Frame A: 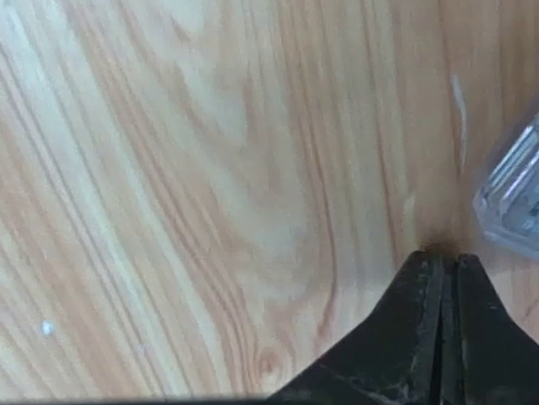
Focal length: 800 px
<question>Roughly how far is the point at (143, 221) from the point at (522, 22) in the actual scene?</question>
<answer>~71 mm.</answer>
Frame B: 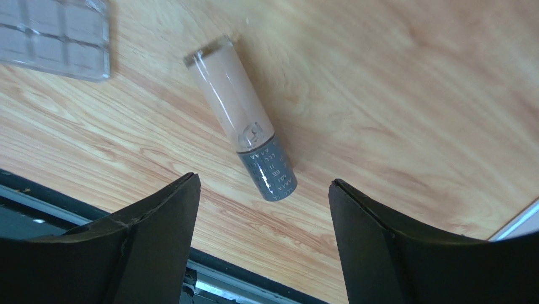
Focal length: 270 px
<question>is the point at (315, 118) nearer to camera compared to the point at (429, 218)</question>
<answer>Yes.</answer>
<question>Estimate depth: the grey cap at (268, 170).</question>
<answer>~191 mm.</answer>
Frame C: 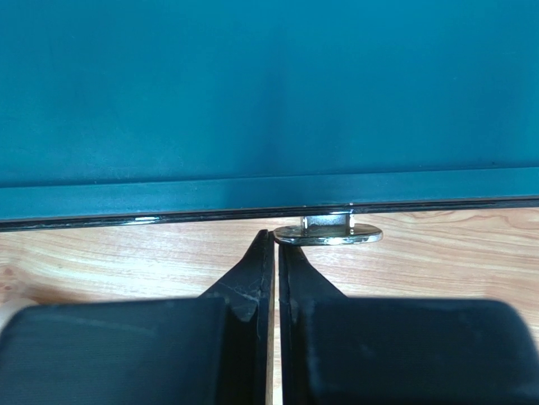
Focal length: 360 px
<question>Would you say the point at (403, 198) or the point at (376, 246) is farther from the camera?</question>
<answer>The point at (376, 246).</answer>
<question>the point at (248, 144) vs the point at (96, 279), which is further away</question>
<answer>The point at (96, 279).</answer>
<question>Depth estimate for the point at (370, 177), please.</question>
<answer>~92 mm.</answer>
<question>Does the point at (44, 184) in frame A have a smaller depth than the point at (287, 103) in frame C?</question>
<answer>No.</answer>
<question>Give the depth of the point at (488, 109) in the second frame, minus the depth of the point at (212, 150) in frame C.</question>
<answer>110 mm.</answer>
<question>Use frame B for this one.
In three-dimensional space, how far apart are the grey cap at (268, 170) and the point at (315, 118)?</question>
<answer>~54 mm.</answer>
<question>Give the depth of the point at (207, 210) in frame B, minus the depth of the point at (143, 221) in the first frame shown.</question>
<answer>99 mm.</answer>
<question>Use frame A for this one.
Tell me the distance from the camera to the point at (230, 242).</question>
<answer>~145 mm.</answer>
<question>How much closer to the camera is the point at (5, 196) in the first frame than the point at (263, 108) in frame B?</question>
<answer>42 mm.</answer>
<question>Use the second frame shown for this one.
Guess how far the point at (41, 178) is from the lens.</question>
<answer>~224 mm.</answer>
